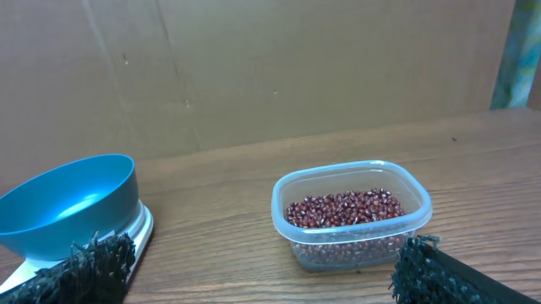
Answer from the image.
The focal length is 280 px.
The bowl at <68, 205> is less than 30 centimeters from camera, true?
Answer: No.
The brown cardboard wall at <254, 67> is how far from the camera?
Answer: 56.8 centimeters, roughly.
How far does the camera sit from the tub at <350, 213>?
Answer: It's about 31.1 centimeters away.
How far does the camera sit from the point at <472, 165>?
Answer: 43.1 centimeters from the camera.
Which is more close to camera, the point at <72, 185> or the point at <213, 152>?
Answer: The point at <72, 185> is nearer the lens.
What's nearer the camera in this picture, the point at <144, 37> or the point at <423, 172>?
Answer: The point at <423, 172>, by the look of it.
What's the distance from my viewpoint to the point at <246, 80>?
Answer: That's 58.0 centimeters.
